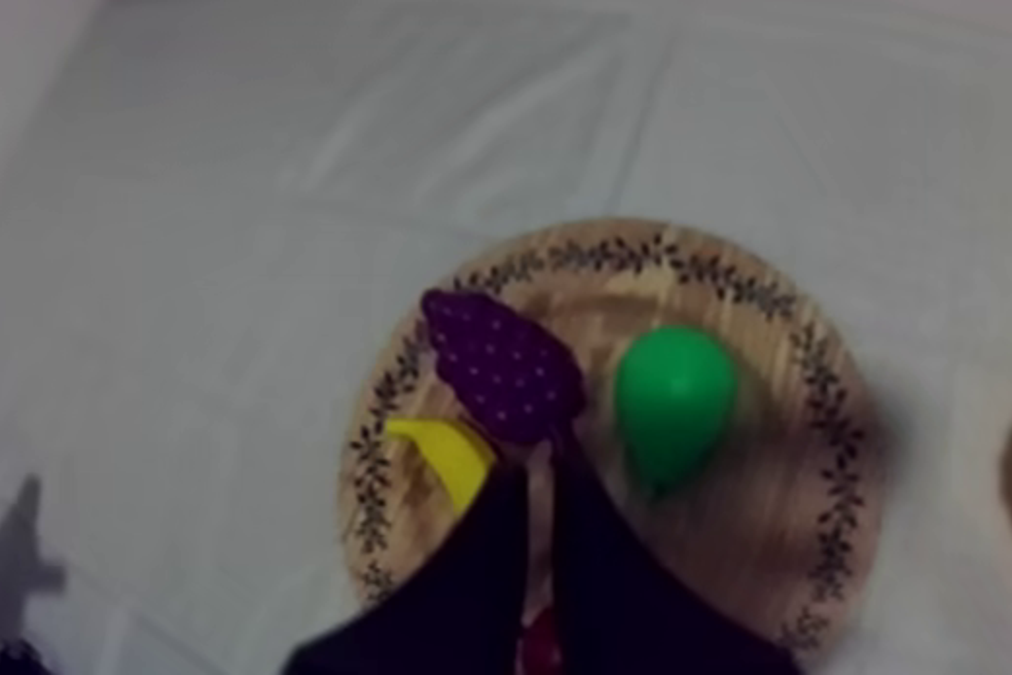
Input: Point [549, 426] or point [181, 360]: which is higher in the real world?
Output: Point [549, 426] is higher.
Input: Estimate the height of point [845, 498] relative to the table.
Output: It's 1.6 centimetres up.
